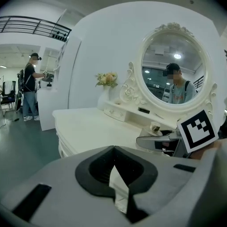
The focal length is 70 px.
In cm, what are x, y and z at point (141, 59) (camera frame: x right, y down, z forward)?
(19.9, -39.3, 38.3)

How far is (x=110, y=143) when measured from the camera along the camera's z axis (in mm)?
206

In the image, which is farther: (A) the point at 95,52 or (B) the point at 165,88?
(A) the point at 95,52

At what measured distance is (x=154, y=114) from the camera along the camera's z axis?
37.4cm

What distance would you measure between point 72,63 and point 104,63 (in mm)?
927

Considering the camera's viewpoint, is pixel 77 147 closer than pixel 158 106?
Yes

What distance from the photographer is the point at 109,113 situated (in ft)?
1.429

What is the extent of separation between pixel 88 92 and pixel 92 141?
0.759 metres

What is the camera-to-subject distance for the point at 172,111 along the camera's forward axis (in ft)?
1.025

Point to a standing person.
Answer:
[30,86]

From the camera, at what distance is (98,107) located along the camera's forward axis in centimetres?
53.8

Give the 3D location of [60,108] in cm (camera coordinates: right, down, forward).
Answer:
(-109.2, -9.6, 117.3)

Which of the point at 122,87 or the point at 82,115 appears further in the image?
the point at 122,87

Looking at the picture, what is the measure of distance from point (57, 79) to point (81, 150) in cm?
153.8

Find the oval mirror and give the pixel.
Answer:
(174,73)

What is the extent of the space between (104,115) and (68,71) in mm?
1289

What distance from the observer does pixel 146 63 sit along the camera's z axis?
39.1 cm

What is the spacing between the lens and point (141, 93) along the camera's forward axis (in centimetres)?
41.6

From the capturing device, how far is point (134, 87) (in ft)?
1.437
